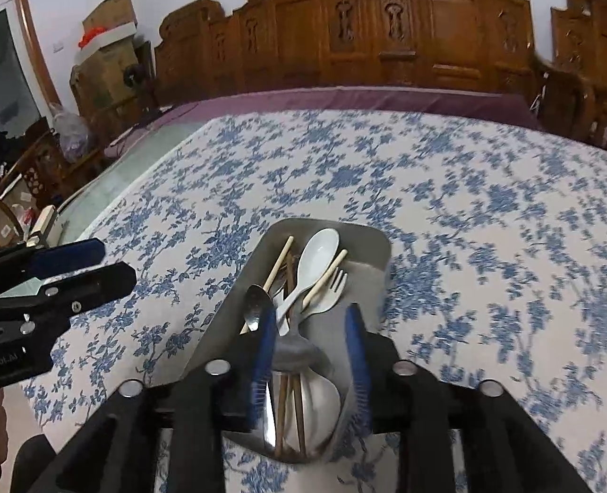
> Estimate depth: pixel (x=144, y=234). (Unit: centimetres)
42.5cm.
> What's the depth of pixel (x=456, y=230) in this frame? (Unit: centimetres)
30.6cm.
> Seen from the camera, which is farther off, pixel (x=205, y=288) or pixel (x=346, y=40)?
Pixel (x=346, y=40).
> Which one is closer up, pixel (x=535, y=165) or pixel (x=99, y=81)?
Pixel (x=535, y=165).
